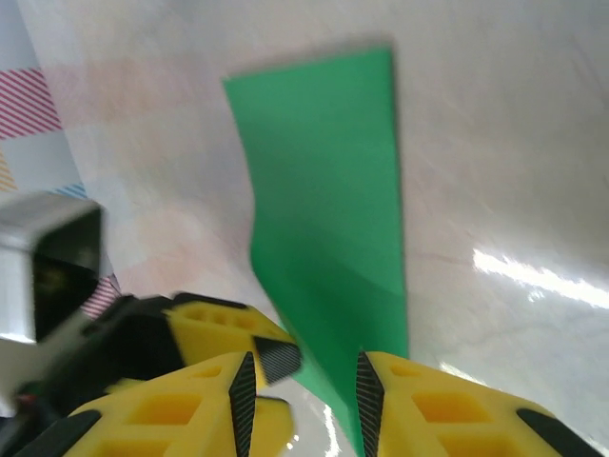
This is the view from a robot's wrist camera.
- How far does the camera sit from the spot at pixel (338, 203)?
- 158 mm
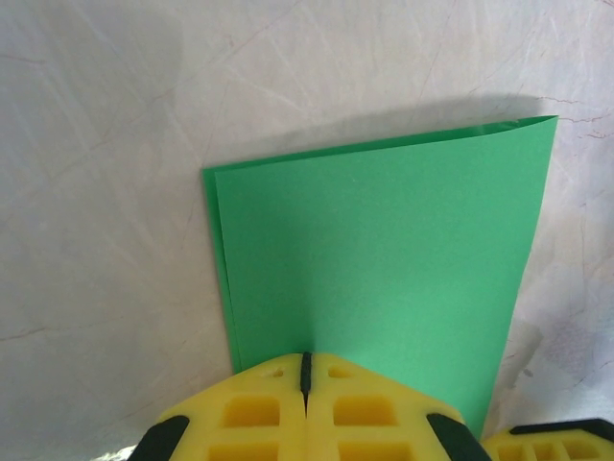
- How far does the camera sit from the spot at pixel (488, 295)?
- 105 mm
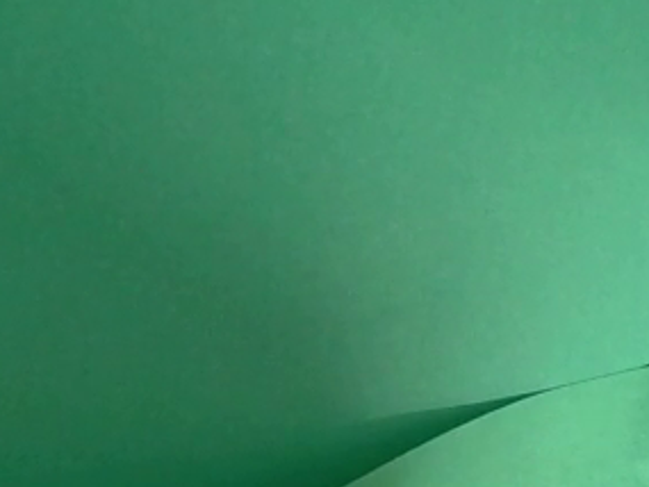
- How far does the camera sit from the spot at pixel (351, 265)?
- 73 mm
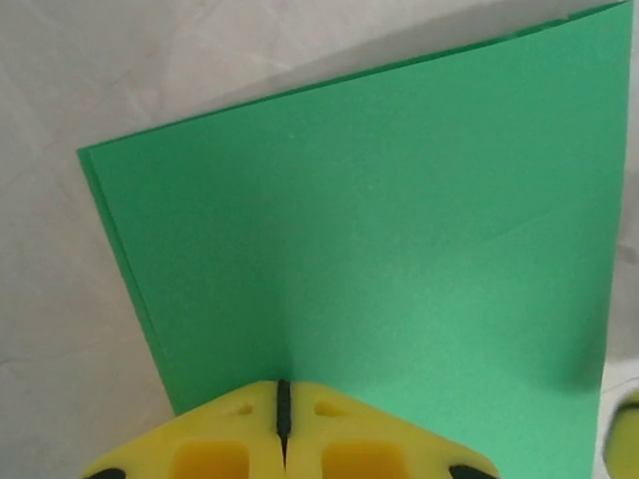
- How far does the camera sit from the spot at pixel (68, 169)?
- 66 mm
